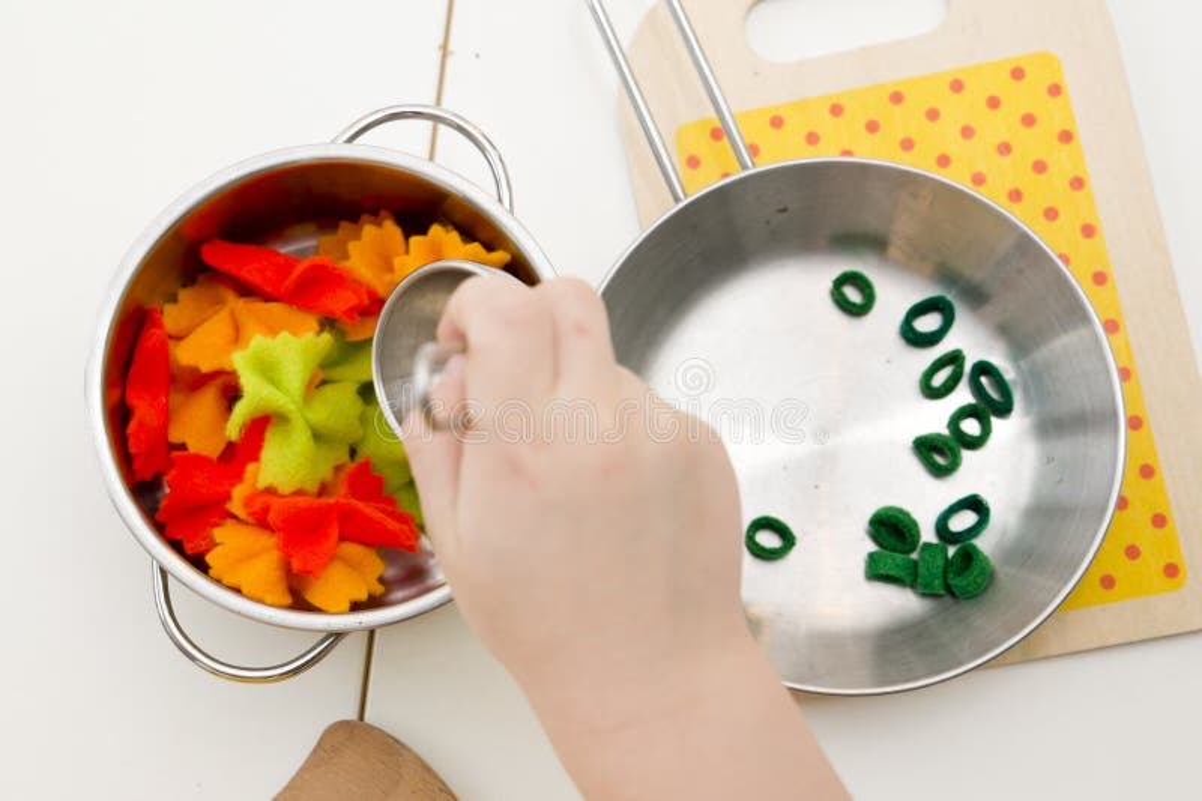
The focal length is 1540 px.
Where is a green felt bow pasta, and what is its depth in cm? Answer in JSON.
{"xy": [295, 411], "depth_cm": 39.8}
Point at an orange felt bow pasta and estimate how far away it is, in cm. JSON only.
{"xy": [334, 519], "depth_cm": 39.6}
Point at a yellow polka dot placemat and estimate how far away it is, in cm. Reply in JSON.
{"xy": [1019, 175], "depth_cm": 45.9}
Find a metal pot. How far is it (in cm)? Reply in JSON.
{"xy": [281, 223], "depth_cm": 43.1}
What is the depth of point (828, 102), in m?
0.461
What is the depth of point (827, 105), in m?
0.461
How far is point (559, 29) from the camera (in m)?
0.470
